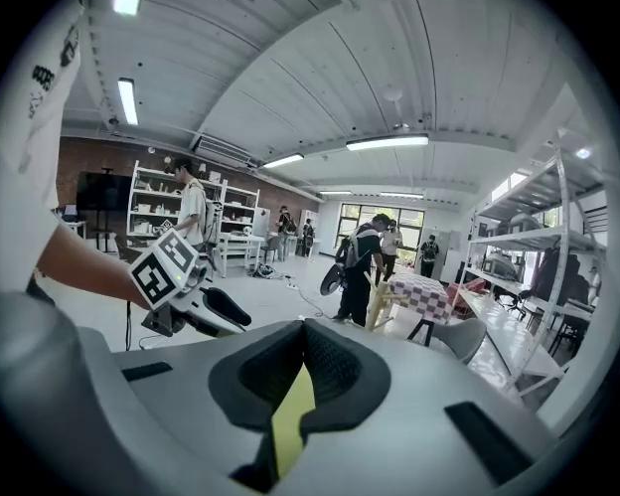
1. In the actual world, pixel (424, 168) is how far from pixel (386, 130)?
1.51 m
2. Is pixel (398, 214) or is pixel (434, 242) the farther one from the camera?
pixel (398, 214)
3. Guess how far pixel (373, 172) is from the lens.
3.57 m
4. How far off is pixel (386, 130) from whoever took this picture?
1.88 m
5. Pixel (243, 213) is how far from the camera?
4.06 m
